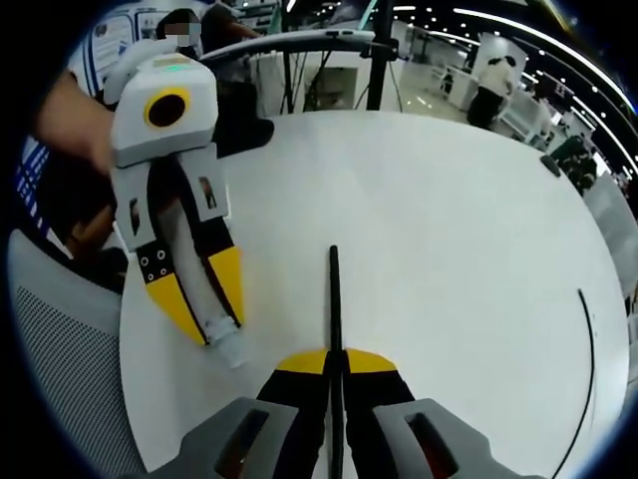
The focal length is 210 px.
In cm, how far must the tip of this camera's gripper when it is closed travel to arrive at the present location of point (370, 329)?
2.5

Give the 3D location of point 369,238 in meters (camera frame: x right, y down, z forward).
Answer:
(0.033, -0.008, 0.167)

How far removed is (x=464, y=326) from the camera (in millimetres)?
129

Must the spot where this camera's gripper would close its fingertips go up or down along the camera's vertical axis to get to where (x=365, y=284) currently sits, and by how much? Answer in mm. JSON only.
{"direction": "up", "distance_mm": 36}

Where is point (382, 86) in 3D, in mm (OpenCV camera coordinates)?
(127, -385, 381)

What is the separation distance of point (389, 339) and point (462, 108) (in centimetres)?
397.7

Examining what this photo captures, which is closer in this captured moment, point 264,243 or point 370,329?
point 370,329

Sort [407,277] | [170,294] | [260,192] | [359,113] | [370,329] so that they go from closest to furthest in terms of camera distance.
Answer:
1. [170,294]
2. [370,329]
3. [407,277]
4. [260,192]
5. [359,113]

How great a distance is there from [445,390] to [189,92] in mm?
245

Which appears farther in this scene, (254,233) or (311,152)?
(311,152)

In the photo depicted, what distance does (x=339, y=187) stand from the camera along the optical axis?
198mm

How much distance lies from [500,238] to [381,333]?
0.18 metres

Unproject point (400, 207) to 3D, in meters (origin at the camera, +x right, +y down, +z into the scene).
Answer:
(0.067, -0.039, 0.187)

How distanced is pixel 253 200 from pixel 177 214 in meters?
0.09

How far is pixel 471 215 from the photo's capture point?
0.622ft

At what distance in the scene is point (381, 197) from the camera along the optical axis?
0.633 feet

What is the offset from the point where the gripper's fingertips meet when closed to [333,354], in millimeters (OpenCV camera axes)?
(-1, 1, -11)

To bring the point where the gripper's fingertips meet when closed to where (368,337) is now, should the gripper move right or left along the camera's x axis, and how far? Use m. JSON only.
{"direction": "right", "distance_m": 0.022}

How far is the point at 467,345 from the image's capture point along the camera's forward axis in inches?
4.75

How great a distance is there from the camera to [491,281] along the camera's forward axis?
149 millimetres

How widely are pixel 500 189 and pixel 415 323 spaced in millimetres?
257

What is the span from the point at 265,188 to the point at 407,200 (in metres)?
0.14

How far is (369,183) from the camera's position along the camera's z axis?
0.20 m

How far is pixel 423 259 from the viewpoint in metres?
0.16

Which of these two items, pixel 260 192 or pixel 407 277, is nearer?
pixel 407 277

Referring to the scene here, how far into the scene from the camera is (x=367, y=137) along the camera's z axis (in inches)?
10.03

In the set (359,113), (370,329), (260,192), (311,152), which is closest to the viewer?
(370,329)
